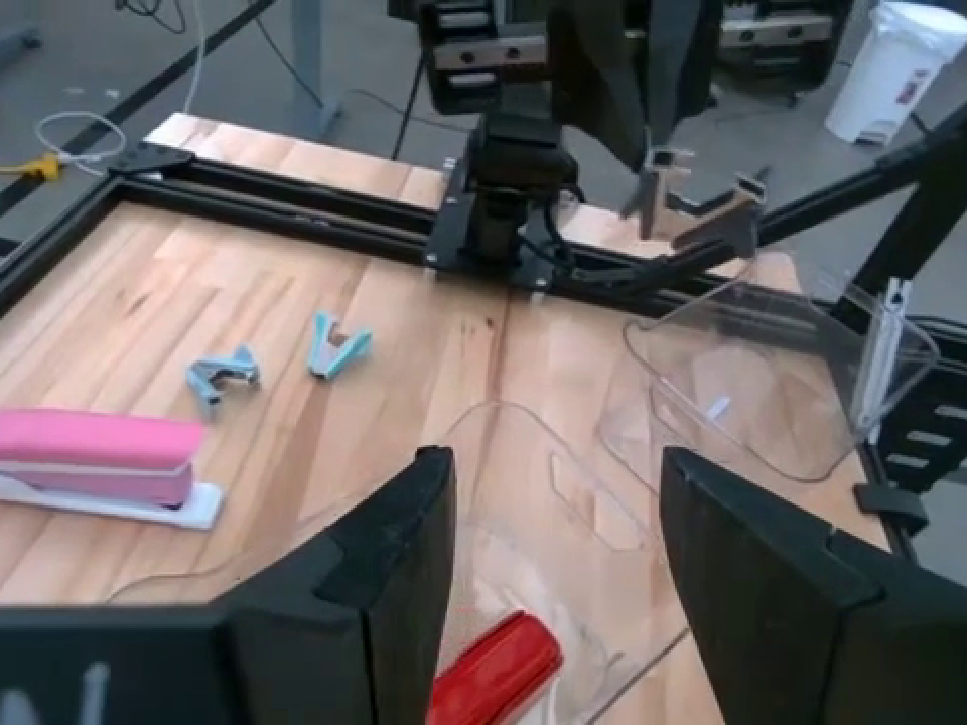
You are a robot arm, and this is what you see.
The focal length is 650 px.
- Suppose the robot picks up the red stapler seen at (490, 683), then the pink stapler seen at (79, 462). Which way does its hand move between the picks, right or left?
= left
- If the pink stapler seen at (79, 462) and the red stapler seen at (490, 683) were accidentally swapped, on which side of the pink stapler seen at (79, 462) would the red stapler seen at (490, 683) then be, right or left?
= left
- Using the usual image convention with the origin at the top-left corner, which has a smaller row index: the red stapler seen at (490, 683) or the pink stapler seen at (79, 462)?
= the pink stapler
